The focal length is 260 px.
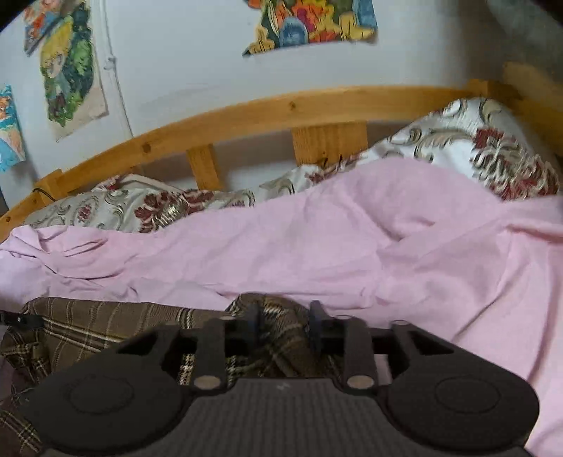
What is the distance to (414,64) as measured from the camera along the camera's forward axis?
1.096ft

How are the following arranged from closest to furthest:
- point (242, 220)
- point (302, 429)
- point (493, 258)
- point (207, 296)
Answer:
point (302, 429), point (493, 258), point (207, 296), point (242, 220)

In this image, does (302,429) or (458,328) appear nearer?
(302,429)

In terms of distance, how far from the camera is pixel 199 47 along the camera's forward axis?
14.44 inches

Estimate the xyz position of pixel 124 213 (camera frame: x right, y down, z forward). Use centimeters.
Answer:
(-30.7, -6.1, 42.8)

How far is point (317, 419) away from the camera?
0.145 ft

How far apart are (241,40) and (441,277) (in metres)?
0.473

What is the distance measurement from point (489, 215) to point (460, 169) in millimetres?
75

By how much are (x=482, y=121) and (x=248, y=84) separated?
37.9 cm

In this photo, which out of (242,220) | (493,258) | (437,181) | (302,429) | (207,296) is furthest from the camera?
(242,220)

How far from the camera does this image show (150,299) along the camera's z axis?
0.275 m

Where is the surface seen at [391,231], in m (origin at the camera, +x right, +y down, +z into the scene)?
(0.096, -0.013, 0.227)

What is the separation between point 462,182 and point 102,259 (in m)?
0.519

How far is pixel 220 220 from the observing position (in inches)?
14.92

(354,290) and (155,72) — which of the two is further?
(155,72)

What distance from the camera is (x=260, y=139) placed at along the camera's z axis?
0.424 metres

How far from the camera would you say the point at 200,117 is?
0.387 meters

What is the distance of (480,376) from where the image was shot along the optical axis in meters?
0.048

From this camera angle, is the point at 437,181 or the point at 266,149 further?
the point at 266,149

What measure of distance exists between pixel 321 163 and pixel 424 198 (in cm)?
22.6

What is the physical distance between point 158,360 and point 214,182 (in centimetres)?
43.0

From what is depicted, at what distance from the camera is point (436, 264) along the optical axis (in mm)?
183

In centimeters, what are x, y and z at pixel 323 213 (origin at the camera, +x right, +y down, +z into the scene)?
(4.2, -3.7, 29.9)
